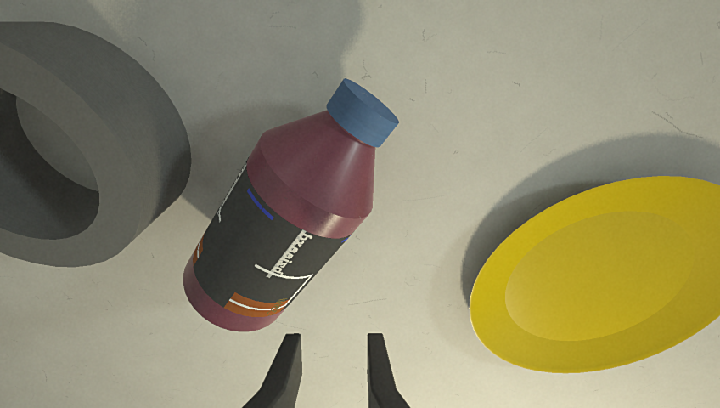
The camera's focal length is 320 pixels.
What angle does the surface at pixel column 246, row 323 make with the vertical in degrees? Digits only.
68

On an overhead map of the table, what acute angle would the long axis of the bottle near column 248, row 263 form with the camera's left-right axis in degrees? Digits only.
54

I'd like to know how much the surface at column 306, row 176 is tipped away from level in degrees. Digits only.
37

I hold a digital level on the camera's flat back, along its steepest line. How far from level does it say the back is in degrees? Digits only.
30

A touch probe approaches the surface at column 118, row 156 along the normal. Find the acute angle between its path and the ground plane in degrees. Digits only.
90

